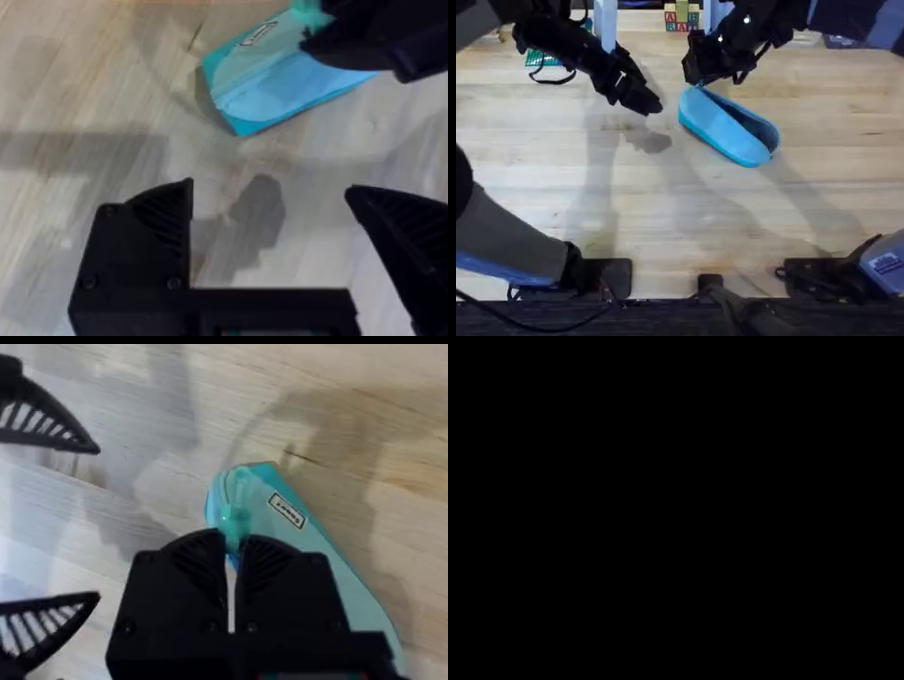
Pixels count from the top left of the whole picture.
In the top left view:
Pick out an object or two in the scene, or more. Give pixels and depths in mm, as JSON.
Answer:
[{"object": "bag", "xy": [272, 84], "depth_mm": 256}]

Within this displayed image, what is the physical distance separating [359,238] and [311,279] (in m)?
0.069

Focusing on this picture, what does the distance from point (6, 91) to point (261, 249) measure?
25.5cm

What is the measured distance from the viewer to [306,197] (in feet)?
1.127

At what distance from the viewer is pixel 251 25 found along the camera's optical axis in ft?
1.115

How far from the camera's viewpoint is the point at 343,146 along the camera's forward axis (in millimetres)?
367

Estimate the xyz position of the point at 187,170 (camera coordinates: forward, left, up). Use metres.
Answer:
(0.301, 0.032, -0.002)

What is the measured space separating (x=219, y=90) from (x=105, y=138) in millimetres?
103

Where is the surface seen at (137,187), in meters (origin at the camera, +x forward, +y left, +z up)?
(0.282, 0.073, -0.017)

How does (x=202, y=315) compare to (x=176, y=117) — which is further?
(x=176, y=117)

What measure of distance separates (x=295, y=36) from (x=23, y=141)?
21.7cm

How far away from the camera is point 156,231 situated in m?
0.148

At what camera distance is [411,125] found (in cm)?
40.5

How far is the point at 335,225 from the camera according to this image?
35.3 cm

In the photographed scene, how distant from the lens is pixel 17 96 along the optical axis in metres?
0.255

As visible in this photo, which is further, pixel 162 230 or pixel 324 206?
pixel 324 206

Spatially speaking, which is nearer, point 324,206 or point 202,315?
point 202,315

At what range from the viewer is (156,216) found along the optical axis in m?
0.158
